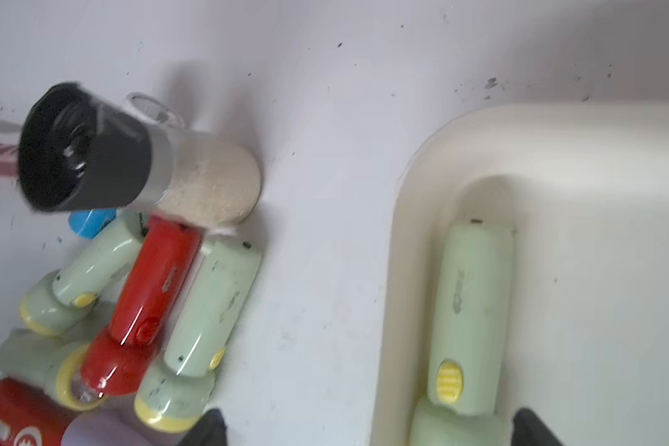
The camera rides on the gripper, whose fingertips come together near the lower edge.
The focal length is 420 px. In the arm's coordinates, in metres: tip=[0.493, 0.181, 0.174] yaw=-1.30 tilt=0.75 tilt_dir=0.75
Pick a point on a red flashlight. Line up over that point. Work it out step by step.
Red flashlight: at (123, 350)
Spot straight below the gripper: (469, 350)
Error right in the picture ≈ -0.250 m
Error up in the picture ≈ -0.017 m
Picture right, in the arm's axes = (cos(yaw), sin(yaw)) = (cos(-1.30), sin(-1.30)) = (0.267, -0.964)
Picture up, in the arm's axes = (-sin(yaw), cos(yaw)) = (0.964, 0.267)
Move = error right × picture right + error up × picture up = -0.250 × (0.267, -0.964) + (-0.017) × (0.964, 0.267) = (-0.083, 0.236) m
Goal = tip + move = (0.493, 0.181) + (-0.083, 0.236) = (0.410, 0.417) m
Length of the move = √((-0.083)² + 0.236²) = 0.250 m
Lined up already (within 0.02 m)? 0.250 ≥ 0.02, so no
